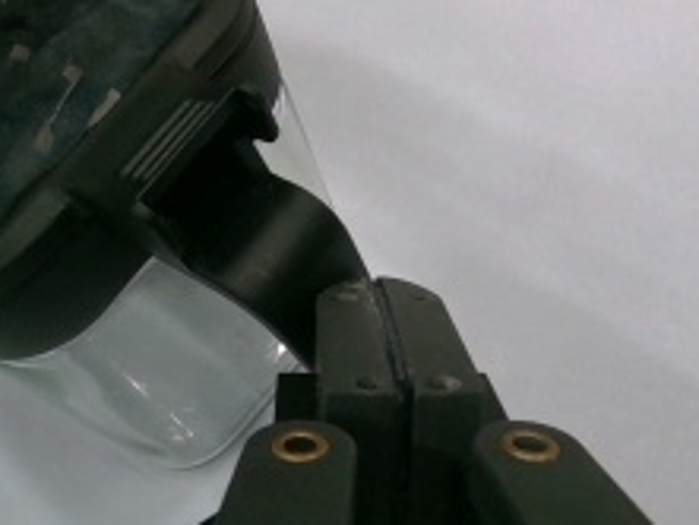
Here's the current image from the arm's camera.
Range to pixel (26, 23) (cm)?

11.3 cm or so.

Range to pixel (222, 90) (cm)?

8.8 cm or so.

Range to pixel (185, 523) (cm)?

15.4 cm or so.

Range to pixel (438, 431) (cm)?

7.5 cm or so.

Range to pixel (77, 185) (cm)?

9.6 cm or so.

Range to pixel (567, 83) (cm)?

19.9 cm or so.

